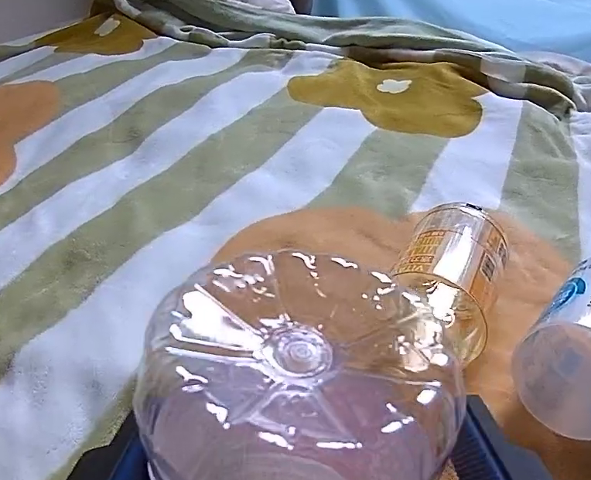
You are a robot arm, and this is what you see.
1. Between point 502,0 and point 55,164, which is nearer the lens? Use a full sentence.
Looking at point 55,164 and point 502,0, what sits nearer the lens is point 55,164.
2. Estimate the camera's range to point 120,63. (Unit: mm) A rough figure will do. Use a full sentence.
The depth of point 120,63 is 614 millimetres.
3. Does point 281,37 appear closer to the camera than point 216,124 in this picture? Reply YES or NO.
NO
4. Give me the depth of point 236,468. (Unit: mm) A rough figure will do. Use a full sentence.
Looking through the camera, point 236,468 is about 76 millimetres away.
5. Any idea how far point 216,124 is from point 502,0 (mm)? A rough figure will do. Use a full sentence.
The real-world distance between point 216,124 and point 502,0 is approximately 817 millimetres.
